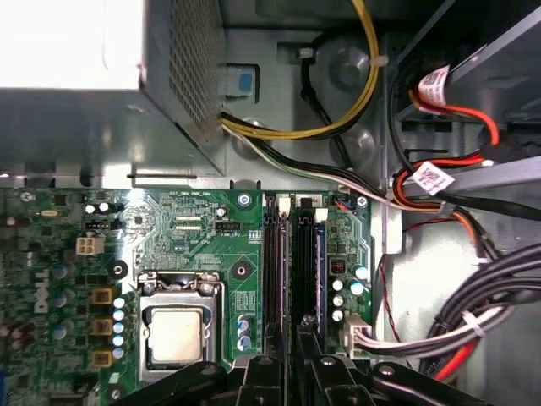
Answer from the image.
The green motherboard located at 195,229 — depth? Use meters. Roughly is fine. Around 0.21 m.
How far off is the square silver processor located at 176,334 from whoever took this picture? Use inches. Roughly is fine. Around 8 in.
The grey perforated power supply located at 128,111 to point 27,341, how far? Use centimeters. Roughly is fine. Around 19 cm.
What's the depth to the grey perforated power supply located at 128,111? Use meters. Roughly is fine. Around 0.08 m.
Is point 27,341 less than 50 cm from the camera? Yes.
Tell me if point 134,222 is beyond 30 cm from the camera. No.
